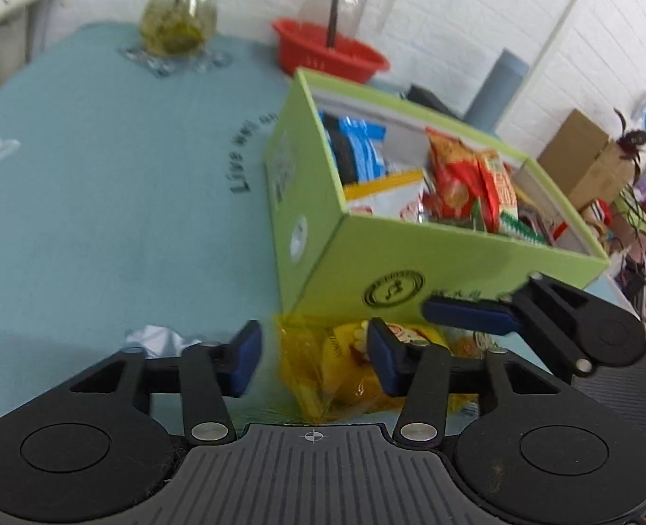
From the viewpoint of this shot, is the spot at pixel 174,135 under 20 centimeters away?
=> No.
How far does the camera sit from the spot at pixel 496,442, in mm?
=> 56 millimeters.
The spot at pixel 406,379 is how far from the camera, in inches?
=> 3.9 inches.
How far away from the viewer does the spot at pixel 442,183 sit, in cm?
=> 24.0 centimeters.
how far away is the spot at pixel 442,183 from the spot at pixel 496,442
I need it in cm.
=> 21.2 centimeters.
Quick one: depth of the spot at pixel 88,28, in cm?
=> 36.6 centimeters.
